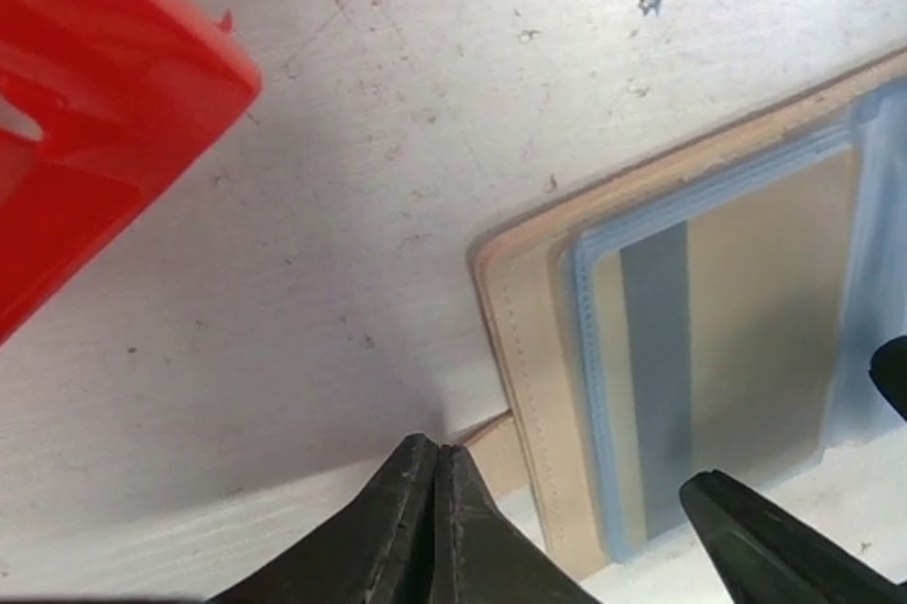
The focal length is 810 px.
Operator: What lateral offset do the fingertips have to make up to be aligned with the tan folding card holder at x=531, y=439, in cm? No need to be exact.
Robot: right: 2 centimeters
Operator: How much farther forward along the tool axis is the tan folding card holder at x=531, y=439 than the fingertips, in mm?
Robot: 12 millimeters
